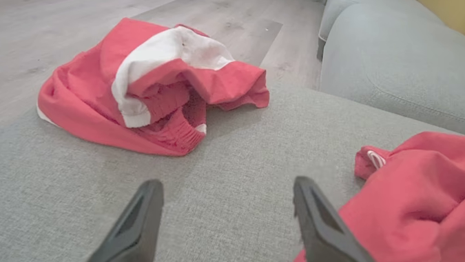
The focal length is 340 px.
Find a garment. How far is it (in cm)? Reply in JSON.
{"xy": [129, 94], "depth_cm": 23.6}
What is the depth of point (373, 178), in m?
0.209
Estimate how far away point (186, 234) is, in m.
0.224
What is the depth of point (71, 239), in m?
0.209
